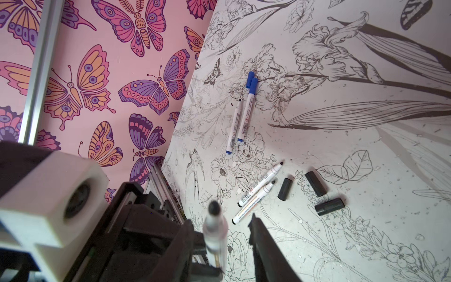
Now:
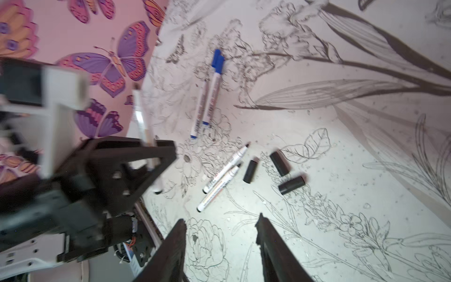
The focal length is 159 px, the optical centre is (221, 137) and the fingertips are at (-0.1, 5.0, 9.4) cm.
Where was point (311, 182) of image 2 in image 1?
[352, 205]
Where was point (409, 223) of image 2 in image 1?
out of view
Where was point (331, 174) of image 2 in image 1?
[375, 198]
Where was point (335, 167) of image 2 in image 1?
[379, 191]
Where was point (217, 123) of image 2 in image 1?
[251, 140]
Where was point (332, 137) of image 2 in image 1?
[375, 159]
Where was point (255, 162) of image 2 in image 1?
[290, 181]
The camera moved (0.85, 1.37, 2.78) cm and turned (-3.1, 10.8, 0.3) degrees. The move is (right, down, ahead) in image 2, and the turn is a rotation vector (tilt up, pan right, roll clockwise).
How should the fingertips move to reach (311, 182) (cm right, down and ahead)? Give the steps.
Same point in image 1: (352, 205)
Lens distortion: small
Without the rotation = (352, 205) rotated by (3.1, -10.8, -0.3) degrees = (306, 187)
Disparity in x = 306 − 311 = -5 px, too small to triangulate
Estimated depth ≈ 21.5 cm
Right of the camera ≈ 12.3 cm
Down from the camera ≈ 5.8 cm
From the fingertips = (right, down, depth) − fingertips = (12.3, 5.8, 21.5) − (-0.1, 5.0, 9.4) = (12.4, 0.8, 12.1) cm
Is that point where the fingertips would close? no
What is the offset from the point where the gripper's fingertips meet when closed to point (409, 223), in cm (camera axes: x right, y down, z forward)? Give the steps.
Same point in image 1: out of view, so can't triangulate
Estimated depth ≈ 16.0 cm
Right of the camera ≈ 19.0 cm
Down from the camera ≈ 8.1 cm
From the fingertips = (right, down, depth) − fingertips = (19.0, 8.1, 16.0) − (-0.1, 5.0, 9.4) = (19.1, 3.1, 6.6) cm
Is that point where the fingertips would close? no
